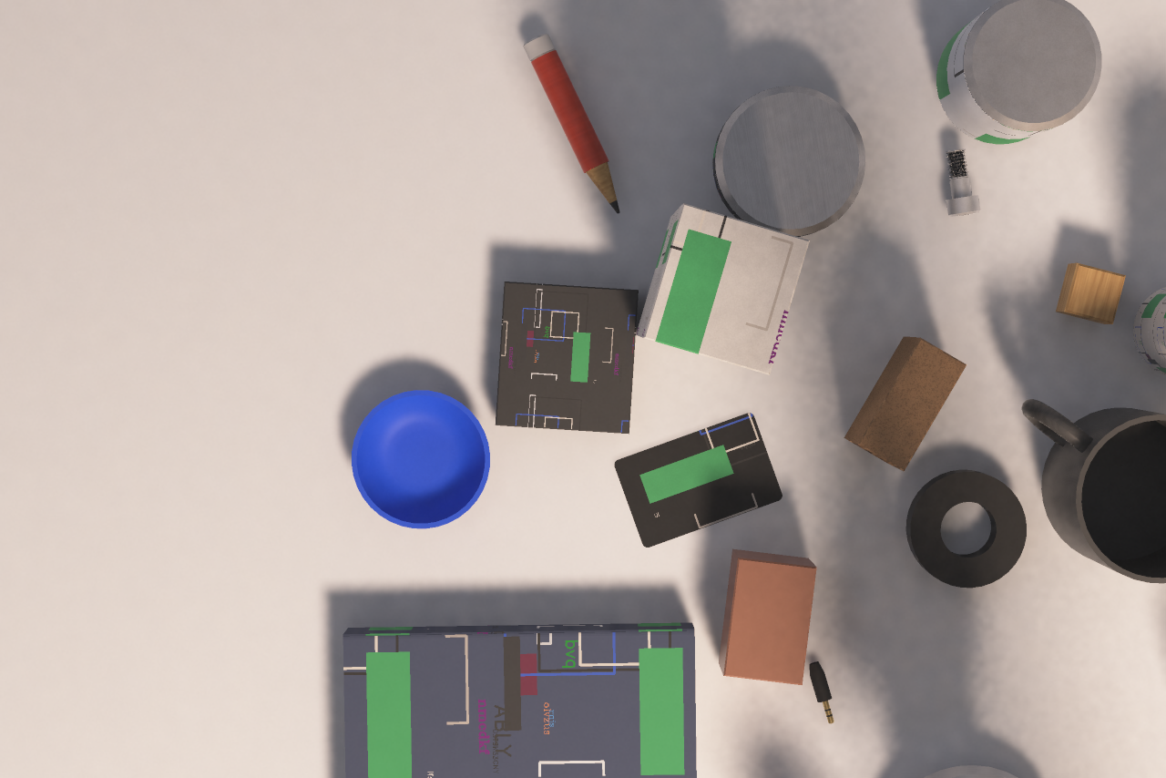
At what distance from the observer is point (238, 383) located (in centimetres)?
143.3

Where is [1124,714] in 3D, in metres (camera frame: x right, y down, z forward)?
(0.315, 0.189, 1.438)

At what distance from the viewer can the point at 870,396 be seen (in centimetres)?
142.2

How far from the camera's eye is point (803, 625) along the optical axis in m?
1.384

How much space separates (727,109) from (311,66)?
241 millimetres

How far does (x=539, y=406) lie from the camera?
1407mm

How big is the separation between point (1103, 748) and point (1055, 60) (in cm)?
40.6

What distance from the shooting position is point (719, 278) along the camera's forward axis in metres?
1.247

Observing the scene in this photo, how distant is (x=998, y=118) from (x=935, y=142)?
0.109m

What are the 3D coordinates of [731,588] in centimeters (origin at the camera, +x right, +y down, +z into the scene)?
(8.4, 11.3, 140.1)

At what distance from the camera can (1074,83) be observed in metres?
1.318

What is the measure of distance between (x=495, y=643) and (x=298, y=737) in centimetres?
13.3

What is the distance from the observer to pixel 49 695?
1.438 metres

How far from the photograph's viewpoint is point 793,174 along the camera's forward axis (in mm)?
1394

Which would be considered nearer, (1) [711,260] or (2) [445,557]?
(1) [711,260]
